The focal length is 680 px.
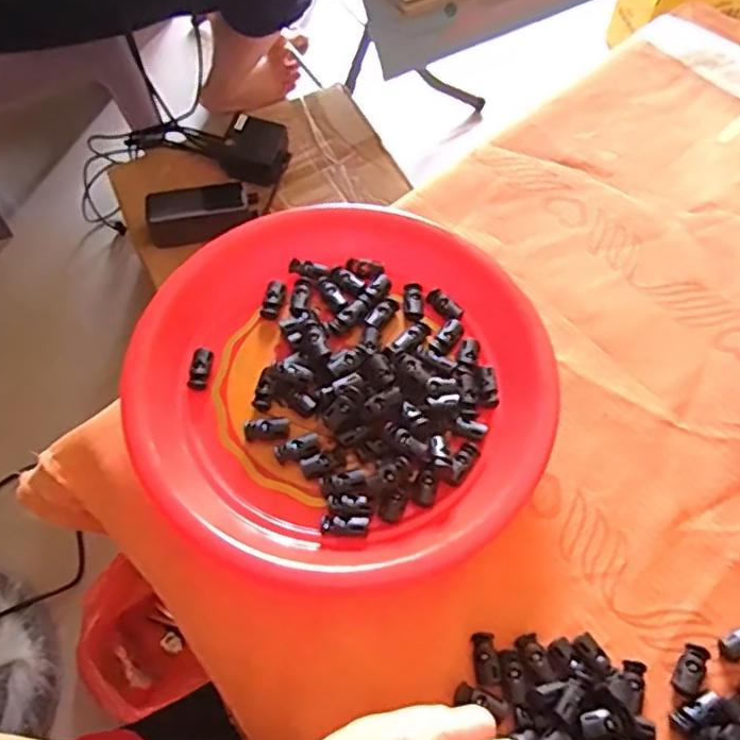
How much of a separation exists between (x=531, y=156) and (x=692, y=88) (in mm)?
171

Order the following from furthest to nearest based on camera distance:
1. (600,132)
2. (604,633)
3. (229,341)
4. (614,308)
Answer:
(600,132), (614,308), (229,341), (604,633)

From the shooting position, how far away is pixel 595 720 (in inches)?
13.53

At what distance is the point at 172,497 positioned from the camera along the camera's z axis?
0.374m

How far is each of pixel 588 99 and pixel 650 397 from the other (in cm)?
28.0

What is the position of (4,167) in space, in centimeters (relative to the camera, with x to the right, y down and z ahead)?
(-68.9, -38.1, 126.8)

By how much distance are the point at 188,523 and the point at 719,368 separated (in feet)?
1.177

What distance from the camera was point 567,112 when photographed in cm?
58.0

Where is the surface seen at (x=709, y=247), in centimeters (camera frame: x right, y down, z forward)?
(24.8, -8.9, 51.2)

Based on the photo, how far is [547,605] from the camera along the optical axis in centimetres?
38.8

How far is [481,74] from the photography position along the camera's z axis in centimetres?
122.1

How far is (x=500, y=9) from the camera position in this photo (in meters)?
0.785

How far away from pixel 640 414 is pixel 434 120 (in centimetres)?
91.4

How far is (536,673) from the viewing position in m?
0.363

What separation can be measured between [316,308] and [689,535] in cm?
27.1

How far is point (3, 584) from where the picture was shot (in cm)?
82.5

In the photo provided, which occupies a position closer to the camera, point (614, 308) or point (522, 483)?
point (522, 483)

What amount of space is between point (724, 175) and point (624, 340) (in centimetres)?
17.7

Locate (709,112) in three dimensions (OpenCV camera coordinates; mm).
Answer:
(283, -214, 589)

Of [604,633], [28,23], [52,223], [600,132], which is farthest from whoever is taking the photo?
[52,223]

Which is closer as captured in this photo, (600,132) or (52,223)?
(600,132)

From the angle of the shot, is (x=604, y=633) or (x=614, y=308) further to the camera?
(x=614, y=308)

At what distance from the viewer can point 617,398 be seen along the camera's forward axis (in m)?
0.455
